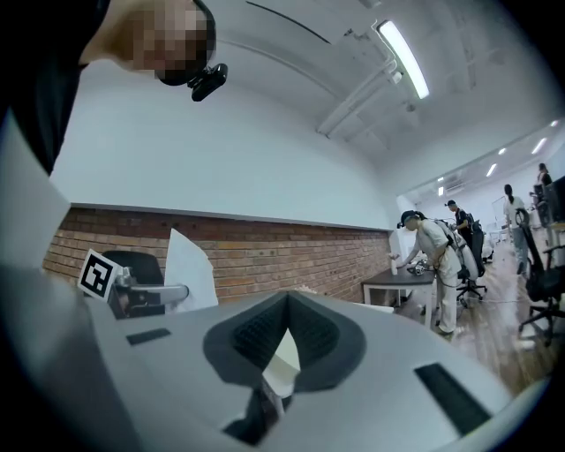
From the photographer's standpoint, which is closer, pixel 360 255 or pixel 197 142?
pixel 197 142

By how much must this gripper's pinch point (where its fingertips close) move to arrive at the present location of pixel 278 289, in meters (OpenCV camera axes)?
(-0.046, 0.438, 0.825)

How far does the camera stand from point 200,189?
71.3 cm

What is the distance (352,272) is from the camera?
57.12 inches

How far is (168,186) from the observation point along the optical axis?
0.61 m

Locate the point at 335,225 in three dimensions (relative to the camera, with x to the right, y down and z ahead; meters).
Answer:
(0.517, 0.021, 1.316)

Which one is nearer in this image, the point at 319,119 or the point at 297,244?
the point at 297,244

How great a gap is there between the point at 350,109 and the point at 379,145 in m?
1.55

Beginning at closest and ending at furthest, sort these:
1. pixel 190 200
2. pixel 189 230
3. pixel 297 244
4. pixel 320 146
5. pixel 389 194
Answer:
pixel 190 200, pixel 189 230, pixel 297 244, pixel 320 146, pixel 389 194

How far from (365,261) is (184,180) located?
215.4cm

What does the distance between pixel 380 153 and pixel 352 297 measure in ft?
10.29

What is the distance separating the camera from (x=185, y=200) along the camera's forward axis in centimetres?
65.2

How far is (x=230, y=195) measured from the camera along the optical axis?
2.628 feet

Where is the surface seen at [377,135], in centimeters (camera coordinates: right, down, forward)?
(185.2, -177.9, 207.3)

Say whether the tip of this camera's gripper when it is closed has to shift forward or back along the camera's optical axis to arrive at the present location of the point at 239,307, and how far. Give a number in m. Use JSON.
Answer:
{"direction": "back", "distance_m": 0.035}

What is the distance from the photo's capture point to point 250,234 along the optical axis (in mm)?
942

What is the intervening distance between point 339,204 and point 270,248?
910 mm

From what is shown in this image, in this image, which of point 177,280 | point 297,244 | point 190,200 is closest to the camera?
point 177,280

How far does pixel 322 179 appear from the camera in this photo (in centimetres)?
136.0

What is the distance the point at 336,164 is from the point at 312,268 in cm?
138.2

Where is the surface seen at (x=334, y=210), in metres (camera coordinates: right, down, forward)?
(0.498, -0.133, 1.315)

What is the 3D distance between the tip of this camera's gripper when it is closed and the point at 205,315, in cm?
6.2

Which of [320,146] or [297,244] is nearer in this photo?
[297,244]

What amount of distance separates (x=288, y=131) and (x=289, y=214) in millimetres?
1000

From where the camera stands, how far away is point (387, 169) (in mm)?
2450

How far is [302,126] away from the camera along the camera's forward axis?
1.50 m

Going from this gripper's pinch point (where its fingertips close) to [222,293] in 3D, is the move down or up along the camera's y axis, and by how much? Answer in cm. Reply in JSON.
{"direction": "down", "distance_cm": 38.7}
